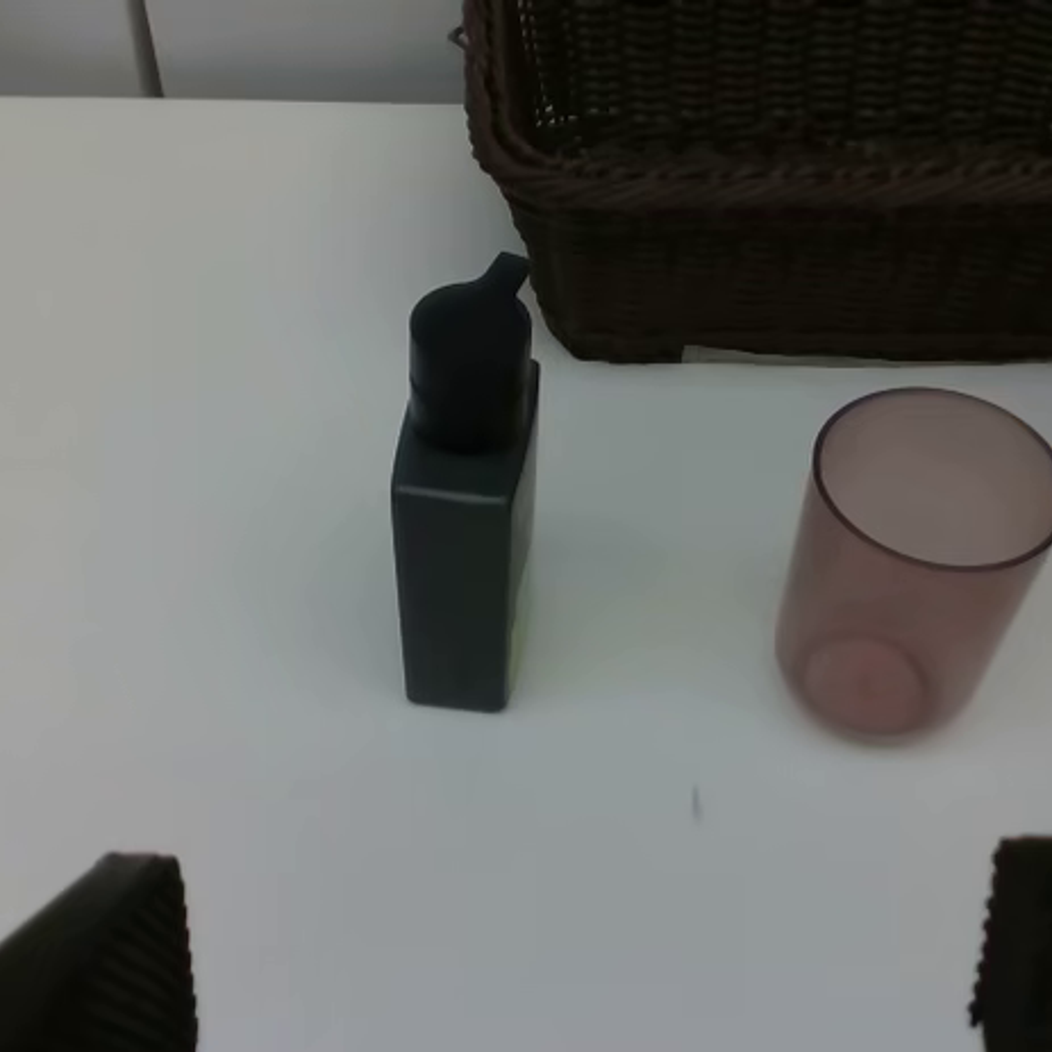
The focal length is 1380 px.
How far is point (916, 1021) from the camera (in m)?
0.380
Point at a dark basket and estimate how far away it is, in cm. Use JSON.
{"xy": [855, 216], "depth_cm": 47.7}
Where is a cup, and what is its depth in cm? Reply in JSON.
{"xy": [921, 566], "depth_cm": 35.9}
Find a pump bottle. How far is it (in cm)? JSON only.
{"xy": [464, 535], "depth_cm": 37.2}
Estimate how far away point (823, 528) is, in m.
0.383
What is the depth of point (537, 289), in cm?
54.1
